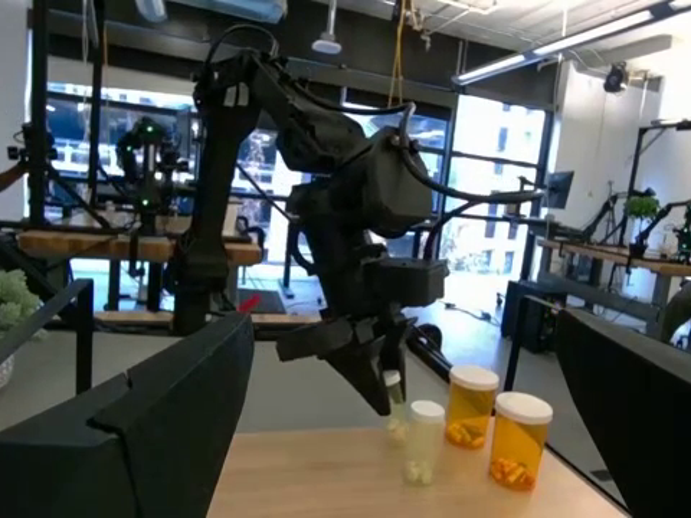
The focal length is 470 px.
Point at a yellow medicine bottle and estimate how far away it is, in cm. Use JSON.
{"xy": [475, 380], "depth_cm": 43.3}
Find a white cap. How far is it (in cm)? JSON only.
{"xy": [526, 409], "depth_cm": 39.1}
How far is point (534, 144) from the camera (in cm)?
458.0
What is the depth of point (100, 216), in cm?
158.9
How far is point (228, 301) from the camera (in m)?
0.743
